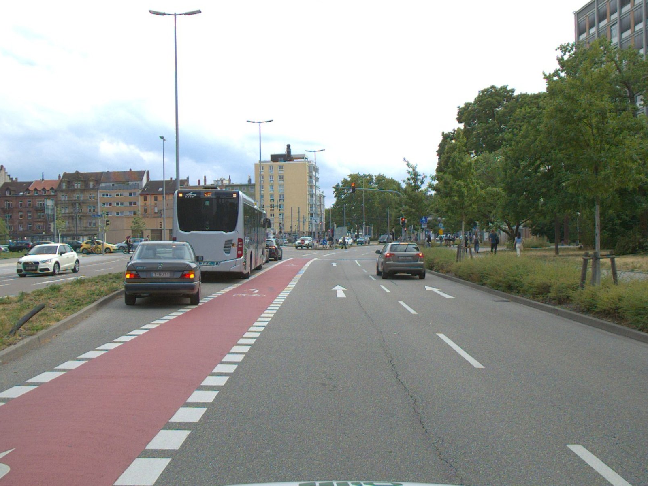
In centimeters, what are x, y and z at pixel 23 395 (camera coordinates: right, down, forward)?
(-295, 142, 639)

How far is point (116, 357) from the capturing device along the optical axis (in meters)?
8.42

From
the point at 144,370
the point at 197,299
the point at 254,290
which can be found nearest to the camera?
the point at 144,370

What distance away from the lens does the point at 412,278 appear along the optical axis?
26432mm

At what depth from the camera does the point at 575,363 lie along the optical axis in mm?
8336

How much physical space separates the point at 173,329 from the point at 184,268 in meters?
3.38

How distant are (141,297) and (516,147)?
28588mm

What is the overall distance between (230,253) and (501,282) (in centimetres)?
937

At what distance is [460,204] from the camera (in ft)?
91.5

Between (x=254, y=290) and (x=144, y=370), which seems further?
(x=254, y=290)

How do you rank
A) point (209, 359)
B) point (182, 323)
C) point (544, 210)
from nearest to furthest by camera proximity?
1. point (209, 359)
2. point (182, 323)
3. point (544, 210)

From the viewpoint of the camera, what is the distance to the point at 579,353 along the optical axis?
896cm

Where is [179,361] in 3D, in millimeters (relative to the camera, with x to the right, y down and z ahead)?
(-1827, 1431, 8261)

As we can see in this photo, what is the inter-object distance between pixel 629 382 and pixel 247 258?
59.9 ft

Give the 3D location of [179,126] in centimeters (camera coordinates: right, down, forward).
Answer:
(-731, -562, 3299)

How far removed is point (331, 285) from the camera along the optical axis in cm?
2238

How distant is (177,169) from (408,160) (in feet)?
54.2

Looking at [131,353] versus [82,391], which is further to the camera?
[131,353]

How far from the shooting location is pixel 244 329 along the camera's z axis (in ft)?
36.8

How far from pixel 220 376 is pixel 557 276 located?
1143 cm

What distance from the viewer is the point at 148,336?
1027cm

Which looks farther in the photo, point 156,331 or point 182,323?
point 182,323

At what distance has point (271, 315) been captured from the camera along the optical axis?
1329 cm
